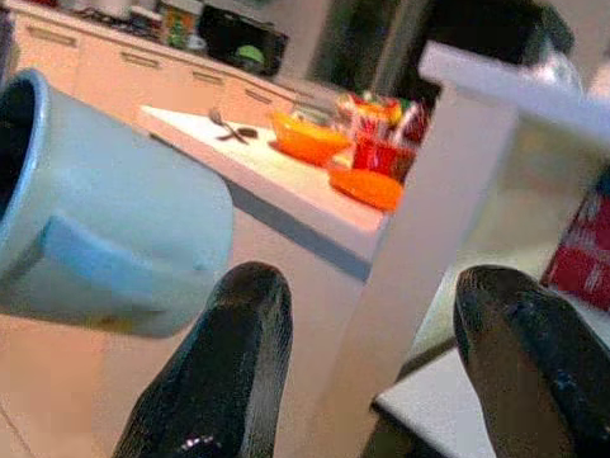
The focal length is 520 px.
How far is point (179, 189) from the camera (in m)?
0.21
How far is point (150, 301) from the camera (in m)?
0.20
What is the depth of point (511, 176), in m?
0.59
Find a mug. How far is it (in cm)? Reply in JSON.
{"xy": [80, 218], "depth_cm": 17.0}
